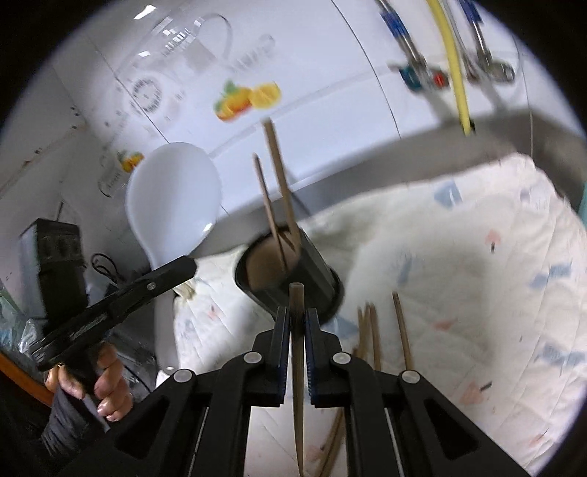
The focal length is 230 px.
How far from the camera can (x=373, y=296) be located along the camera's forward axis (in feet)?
0.92

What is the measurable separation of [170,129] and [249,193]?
18.3cm

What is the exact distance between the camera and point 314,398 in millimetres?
66

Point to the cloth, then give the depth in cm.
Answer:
(477, 257), 22.3 cm

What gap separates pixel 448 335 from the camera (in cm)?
19.6

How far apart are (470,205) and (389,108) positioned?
0.19 metres

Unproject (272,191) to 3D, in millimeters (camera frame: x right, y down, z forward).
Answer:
(-38, -103, 369)

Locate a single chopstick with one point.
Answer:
(298, 385)

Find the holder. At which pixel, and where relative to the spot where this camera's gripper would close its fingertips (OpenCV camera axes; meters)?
[312, 272], offset (0.019, -0.015, 0.125)

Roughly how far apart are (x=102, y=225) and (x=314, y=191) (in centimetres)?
54.1

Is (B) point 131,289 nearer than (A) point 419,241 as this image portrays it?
Yes

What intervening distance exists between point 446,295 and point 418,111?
10.54 inches

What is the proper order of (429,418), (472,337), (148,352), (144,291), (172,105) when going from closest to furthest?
(429,418), (144,291), (472,337), (172,105), (148,352)

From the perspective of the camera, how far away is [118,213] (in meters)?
0.40

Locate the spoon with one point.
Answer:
(172,198)

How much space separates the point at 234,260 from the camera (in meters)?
0.44

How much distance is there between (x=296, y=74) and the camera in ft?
0.77

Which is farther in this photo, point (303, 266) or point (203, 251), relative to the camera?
point (203, 251)

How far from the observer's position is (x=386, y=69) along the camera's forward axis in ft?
0.70

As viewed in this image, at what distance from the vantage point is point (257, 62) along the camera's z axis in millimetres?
219

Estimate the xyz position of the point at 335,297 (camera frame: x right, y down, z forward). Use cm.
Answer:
(5.5, 6.0, 29.6)
